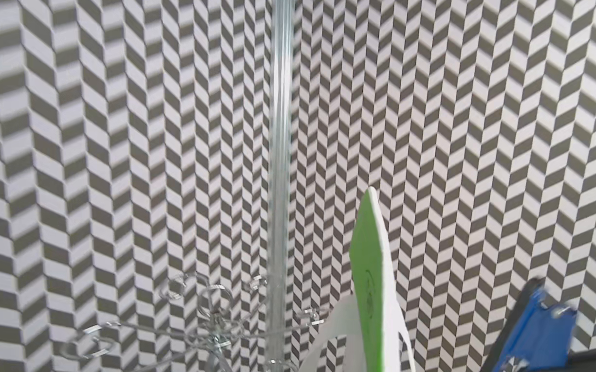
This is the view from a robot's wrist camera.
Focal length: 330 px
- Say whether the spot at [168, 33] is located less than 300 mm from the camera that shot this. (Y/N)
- N
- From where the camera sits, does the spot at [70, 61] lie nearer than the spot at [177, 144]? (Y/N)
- Y
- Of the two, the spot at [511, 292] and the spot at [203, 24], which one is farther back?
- the spot at [203, 24]
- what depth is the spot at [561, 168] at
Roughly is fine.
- approximately 420 mm
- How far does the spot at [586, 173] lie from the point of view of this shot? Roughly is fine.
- approximately 402 mm
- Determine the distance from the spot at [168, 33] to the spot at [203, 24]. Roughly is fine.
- approximately 66 mm
